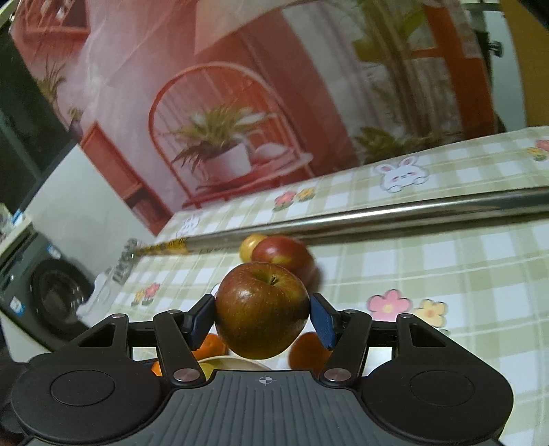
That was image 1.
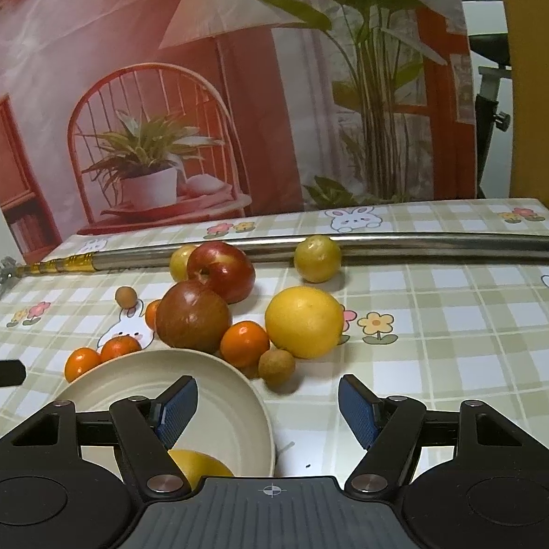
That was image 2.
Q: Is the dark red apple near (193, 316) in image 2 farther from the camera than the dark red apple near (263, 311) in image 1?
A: yes
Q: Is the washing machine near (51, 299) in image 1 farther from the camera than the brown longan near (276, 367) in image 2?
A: yes
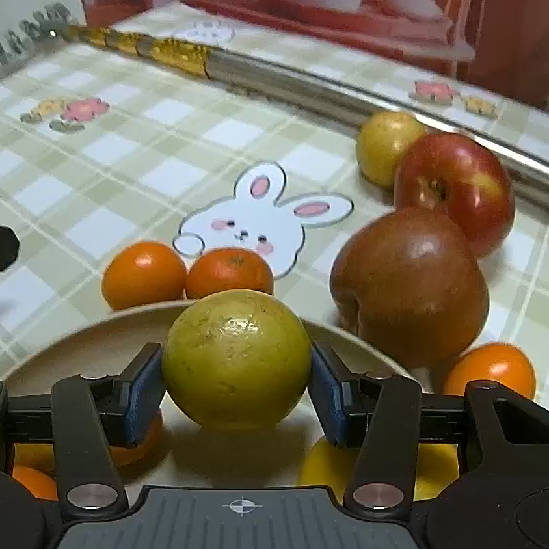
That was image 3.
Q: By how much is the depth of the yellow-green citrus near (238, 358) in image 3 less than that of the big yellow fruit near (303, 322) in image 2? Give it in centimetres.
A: 13.8 cm
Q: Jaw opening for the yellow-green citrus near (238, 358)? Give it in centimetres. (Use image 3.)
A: 4.1 cm
